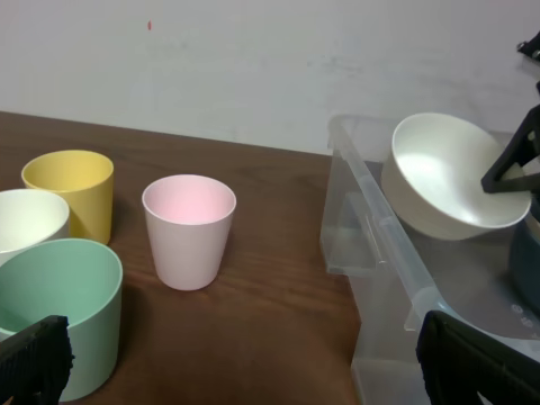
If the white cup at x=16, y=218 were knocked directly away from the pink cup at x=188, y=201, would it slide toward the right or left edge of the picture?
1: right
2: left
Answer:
2
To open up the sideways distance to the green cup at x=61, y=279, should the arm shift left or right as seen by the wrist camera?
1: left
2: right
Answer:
2
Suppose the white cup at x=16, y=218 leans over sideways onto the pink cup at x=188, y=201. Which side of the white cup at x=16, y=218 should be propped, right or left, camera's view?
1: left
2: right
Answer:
2
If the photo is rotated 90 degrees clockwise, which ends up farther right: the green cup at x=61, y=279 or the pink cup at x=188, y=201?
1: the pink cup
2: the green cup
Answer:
1
